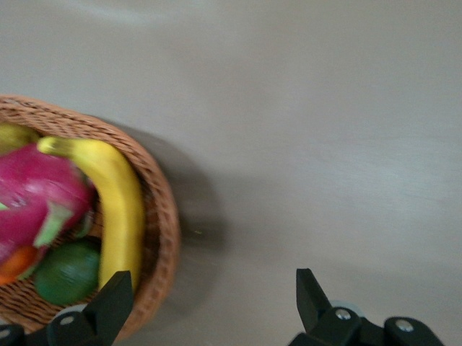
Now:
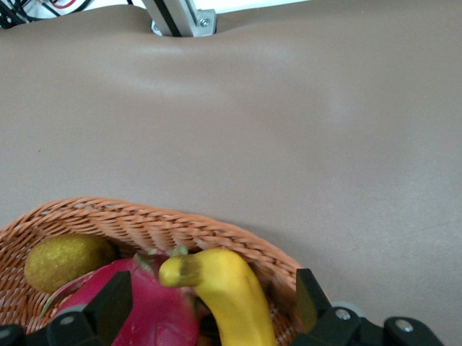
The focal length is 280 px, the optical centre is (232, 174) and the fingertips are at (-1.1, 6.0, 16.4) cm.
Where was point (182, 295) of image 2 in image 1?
[71, 168]
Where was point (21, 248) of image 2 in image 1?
out of view
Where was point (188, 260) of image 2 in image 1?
[62, 140]
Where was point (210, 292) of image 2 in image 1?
[84, 165]
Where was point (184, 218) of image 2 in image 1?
[81, 118]
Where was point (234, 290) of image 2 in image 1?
[101, 166]
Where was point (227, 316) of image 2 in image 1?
[99, 184]
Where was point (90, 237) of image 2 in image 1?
[20, 126]
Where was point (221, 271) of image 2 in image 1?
[90, 152]
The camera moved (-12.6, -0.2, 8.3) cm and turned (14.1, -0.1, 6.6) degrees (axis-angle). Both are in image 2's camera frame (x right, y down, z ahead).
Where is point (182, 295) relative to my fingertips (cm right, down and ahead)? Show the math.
In image 1: (71, 168)
Lens distortion: small
With the camera's turn undone = (71, 168) rotated by (-14.1, 0.1, -6.6) degrees = (71, 257)
Parallax in x = 71 - 182 = -111 px
Pixels from centre = 71 - 232 = -161 px
Depth = (focal length * move right - pixels from centre * move ahead) / parallax = (280 * (-12.6) - (-161) * 8.3) / (-111) = (-3528 - (-1336.3)) / (-111) = -2191.7 / (-111) = 19.7 cm
Right of the camera = (x - centre x) * depth / focal length = (182 - 232) * 19.7 / 280 = -3.5 cm
Down from the camera = (y - centre y) * depth / focal length = (295 - 174) * 19.7 / 280 = 8.5 cm
Offset = (right, down, depth) - fingertips = (-3.5, 8.5, 19.7) - (-1.1, 6.0, 16.4) = (-2.4, 2.5, 3.3) cm
If I closed now, would that point be between the fingertips? no
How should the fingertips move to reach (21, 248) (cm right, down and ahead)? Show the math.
In image 1: out of view, so can't triangulate
Depth by eye ~ 25.3 cm
Right of the camera ~ -19.3 cm
Down from the camera ~ 6.8 cm
Offset = (right, down, depth) - fingertips = (-19.3, 6.8, 25.3) - (-1.1, 6.0, 16.4) = (-18.2, 0.8, 8.9) cm
If I closed now, would that point be between the fingertips? no
